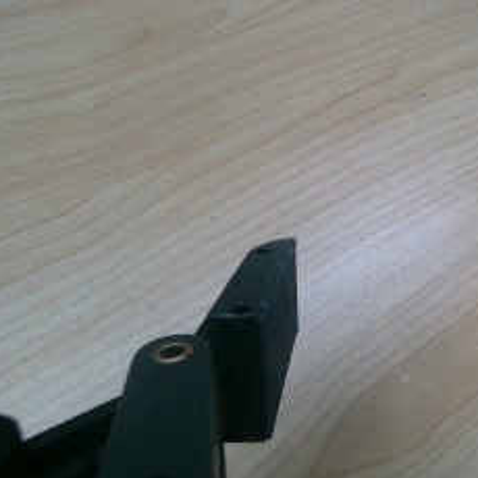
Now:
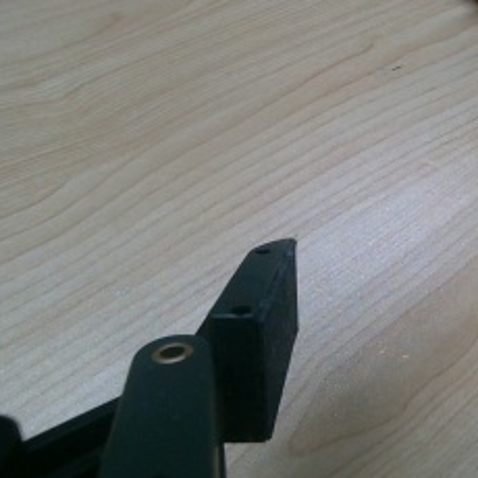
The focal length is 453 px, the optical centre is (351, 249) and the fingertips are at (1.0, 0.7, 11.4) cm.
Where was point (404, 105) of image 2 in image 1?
[428, 132]
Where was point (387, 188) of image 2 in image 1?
[411, 214]
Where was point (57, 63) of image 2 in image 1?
[89, 74]
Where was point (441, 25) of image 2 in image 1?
[465, 55]
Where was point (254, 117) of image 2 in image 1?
[281, 137]
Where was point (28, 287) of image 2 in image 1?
[54, 299]
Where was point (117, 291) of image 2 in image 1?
[144, 307]
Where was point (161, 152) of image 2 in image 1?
[189, 168]
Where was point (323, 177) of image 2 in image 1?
[348, 201]
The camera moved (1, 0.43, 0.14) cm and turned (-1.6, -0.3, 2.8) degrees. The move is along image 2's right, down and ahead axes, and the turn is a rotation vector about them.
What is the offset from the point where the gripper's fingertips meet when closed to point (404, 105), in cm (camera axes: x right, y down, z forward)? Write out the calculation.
In image 1: (428, 132)
Lens distortion: small
With the camera's turn undone = (428, 132) rotated by (1.6, 0.3, -2.8) degrees = (425, 115)
Disparity in x = 425 − 404 = 21 px
Pixels from centre = 425 − 351 = 74 px
Depth = (focal length × move right − pixels from centre × move ahead) / disparity = (453 × 1 − 74 × 0.14) / 21 = (453 − 10.36) / 21 = 442.64 / 21 = 21.1 cm
Right of the camera = (x − centre x) × depth / focal length = (404 − 351) × 21.1 / 453 = 2.5 cm
Down from the camera = (y − centre y) × depth / focal length = (105 − 249) × 21.1 / 453 = -6.7 cm
From the fingertips = (right, down, depth) − fingertips = (2.5, -6.7, 21.1) − (1.0, 0.7, 11.4) = (1.5, -7.4, 9.7) cm
If I closed now, would that point be between the fingertips? no
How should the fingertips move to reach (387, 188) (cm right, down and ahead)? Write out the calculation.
In image 1: (411, 214)
Lens distortion: small
With the camera's turn undone = (411, 214) rotated by (1.6, 0.3, -2.8) degrees = (411, 198)
Disparity in x = 411 − 387 = 24 px
Pixels from centre = 411 − 351 = 60 px
Depth = (focal length × move right − pixels from centre × move ahead) / disparity = (453 × 1 − 60 × 0.14) / 24 = (453 − 8.4) / 24 = 444.6 / 24 = 18.5 cm
Right of the camera = (x − centre x) × depth / focal length = (387 − 351) × 18.5 / 453 = 1.5 cm
Down from the camera = (y − centre y) × depth / focal length = (188 − 249) × 18.5 / 453 = -2.5 cm
From the fingertips = (right, down, depth) − fingertips = (1.5, -2.5, 18.5) − (1.0, 0.7, 11.4) = (0.5, -3.2, 7.1) cm
If I closed now, would that point be between the fingertips? no
